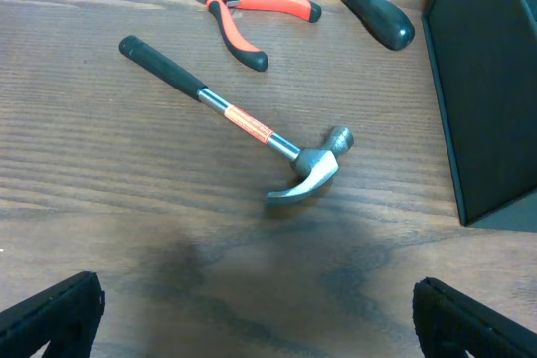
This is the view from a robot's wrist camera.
<question>Scrolling through this picture from its upper end, which of the handle near column 136, row 50 or the hammer near column 313, row 162 do you come across first?</question>
<answer>The handle</answer>
<question>To tow the hammer near column 313, row 162 farther from the handle near column 136, row 50, which way should the robot drag it, right or left?</question>
<answer>Right</answer>
<question>From the camera's view, which side of the screwdriver near column 382, row 16 should I push, right or left, to slide it toward the handle near column 136, row 50?</question>
<answer>Right</answer>
